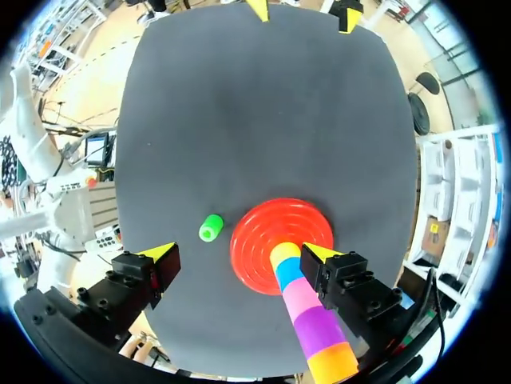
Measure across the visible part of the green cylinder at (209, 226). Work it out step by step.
Actual span ≈ 2.5 cm
Edge pixels: (203, 222), (219, 233)
Span in the image = sqrt((219 - 203)^2 + (233 - 222)^2) = 19 px
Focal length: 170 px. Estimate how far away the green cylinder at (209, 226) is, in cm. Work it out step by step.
Depth = focal length * actual span / span in the image = 170 * 2.5 / 19 = 22.4 cm
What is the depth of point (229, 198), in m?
0.257
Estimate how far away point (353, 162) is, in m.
0.243
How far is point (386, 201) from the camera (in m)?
0.243
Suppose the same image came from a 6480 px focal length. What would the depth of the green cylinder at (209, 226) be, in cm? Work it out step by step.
Depth = focal length * actual span / span in the image = 6480 * 2.5 / 19 = 852.6 cm
